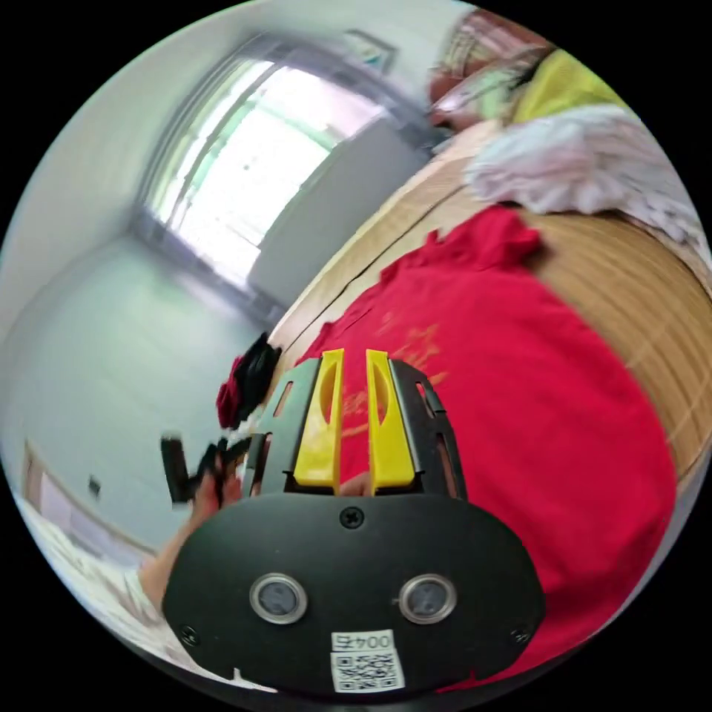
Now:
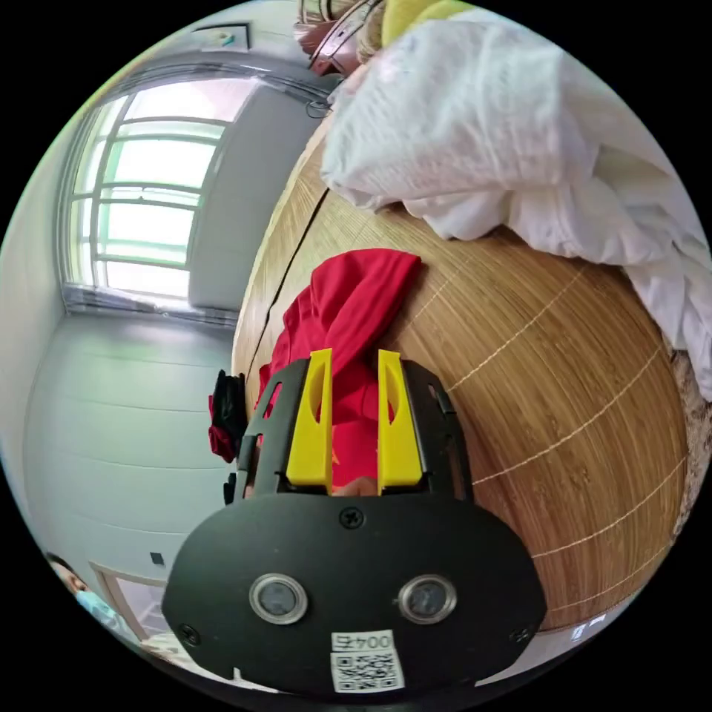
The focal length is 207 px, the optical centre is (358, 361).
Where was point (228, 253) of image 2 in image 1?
[300, 252]
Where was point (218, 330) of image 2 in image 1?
[260, 319]
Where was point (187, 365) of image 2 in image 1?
[219, 333]
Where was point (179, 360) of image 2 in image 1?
[215, 326]
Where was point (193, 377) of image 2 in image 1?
[221, 346]
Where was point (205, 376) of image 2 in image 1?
[232, 351]
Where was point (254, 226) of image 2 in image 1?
[332, 239]
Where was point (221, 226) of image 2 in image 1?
[304, 226]
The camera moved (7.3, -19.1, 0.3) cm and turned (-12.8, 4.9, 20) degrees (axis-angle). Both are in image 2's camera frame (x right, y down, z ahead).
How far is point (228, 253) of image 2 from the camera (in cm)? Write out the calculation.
Same point in image 1: (300, 252)
Lens distortion: too large to triangulate
Estimated depth ≈ 167.5 cm
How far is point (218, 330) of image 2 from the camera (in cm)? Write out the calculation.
Same point in image 1: (260, 319)
Lens distortion: too large to triangulate
Estimated depth ≈ 230.3 cm
